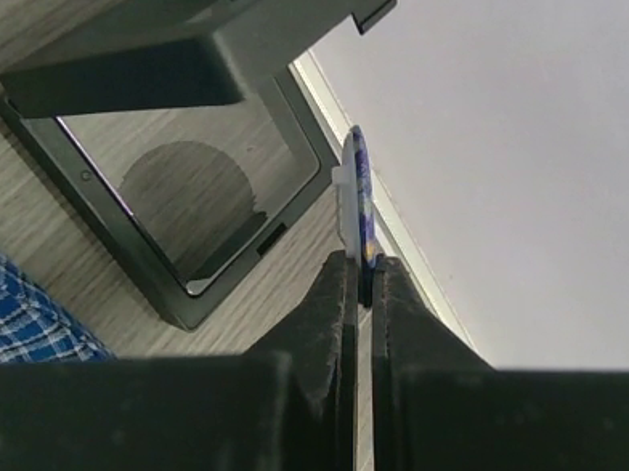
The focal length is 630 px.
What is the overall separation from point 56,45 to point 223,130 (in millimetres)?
59

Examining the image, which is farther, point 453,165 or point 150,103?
point 453,165

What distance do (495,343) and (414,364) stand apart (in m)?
0.262

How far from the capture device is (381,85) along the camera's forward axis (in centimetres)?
24.8

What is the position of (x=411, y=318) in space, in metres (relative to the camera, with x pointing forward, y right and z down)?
(0.101, 0.016, 0.013)

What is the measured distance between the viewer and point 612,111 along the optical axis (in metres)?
0.197

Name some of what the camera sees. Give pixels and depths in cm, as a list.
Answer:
- open black case (211, 188): 17.5 cm

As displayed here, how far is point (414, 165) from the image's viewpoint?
26.9 centimetres

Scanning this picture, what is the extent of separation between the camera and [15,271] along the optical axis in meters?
0.140

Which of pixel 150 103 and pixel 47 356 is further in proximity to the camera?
pixel 47 356

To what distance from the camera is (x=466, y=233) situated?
0.917 feet

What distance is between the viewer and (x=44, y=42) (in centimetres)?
14.3

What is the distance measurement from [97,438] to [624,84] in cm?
19.8

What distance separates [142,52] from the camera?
8.9cm

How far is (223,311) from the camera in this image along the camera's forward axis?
0.593ft

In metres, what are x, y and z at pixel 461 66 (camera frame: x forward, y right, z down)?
(0.219, 0.053, -0.061)

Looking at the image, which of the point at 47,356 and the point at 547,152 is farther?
the point at 547,152

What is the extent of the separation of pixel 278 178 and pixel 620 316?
166 mm
